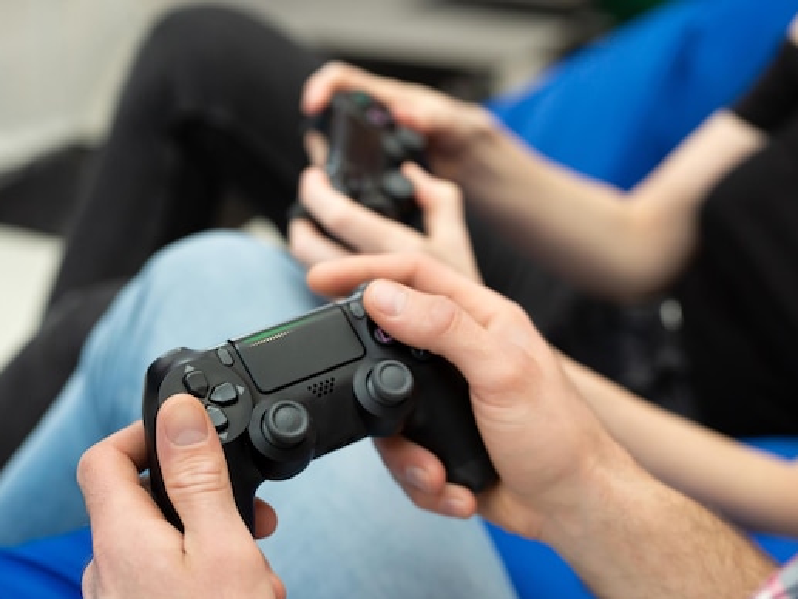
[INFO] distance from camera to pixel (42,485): 86.2 cm.
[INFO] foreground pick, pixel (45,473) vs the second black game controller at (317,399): The second black game controller at (317,399).
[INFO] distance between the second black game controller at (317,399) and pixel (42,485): 26.0 cm.
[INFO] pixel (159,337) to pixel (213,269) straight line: 5.7 cm.
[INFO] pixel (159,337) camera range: 81.5 cm.
